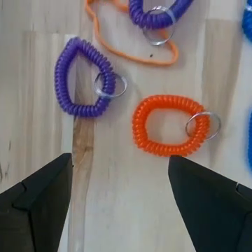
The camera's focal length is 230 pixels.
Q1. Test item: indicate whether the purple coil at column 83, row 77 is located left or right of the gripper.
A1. left

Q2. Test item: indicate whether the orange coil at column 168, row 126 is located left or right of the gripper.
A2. right

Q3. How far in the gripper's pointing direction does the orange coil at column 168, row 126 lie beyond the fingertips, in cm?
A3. approx. 6.2 cm

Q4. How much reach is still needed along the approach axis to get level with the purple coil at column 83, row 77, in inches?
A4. approx. 2.8 in

